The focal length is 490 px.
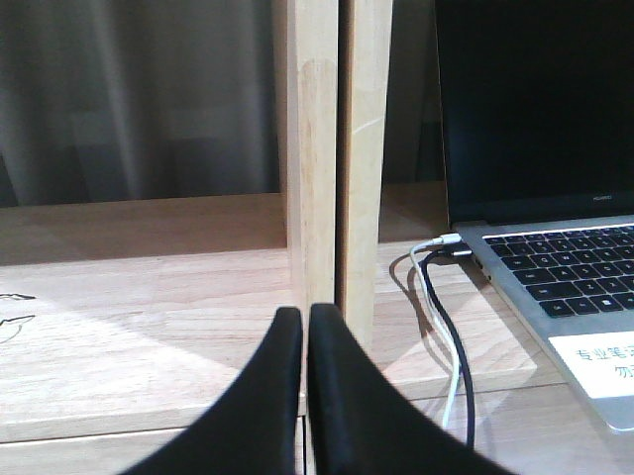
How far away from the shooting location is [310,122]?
0.718ft

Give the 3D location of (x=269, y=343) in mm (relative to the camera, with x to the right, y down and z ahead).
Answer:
(-7, 25, 95)

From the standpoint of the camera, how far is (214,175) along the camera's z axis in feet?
2.068

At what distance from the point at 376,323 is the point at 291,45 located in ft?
0.713

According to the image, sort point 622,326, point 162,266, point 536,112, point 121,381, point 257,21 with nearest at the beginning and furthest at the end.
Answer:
point 121,381, point 622,326, point 162,266, point 536,112, point 257,21

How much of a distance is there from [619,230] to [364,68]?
13.78 inches

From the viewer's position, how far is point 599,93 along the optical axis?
46.1 centimetres

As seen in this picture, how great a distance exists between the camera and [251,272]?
16.15 inches

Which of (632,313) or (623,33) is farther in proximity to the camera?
(623,33)

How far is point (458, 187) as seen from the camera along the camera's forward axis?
1.500 feet

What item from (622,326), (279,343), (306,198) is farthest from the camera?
(622,326)

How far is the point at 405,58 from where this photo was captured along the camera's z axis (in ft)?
1.865

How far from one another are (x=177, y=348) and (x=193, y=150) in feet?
1.105

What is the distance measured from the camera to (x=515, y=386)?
0.314 metres

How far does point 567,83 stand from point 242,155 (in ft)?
1.197

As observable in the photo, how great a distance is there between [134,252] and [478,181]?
32.4cm

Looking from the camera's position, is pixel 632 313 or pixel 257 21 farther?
pixel 257 21

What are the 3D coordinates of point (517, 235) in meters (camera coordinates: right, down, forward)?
(0.189, 0.017, 0.439)

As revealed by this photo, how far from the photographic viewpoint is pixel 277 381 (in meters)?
0.082

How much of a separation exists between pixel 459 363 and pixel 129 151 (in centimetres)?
46.6

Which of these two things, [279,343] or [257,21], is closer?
[279,343]

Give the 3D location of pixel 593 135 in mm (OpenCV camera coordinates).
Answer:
(272, -77, 466)

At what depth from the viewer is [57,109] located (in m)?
0.578
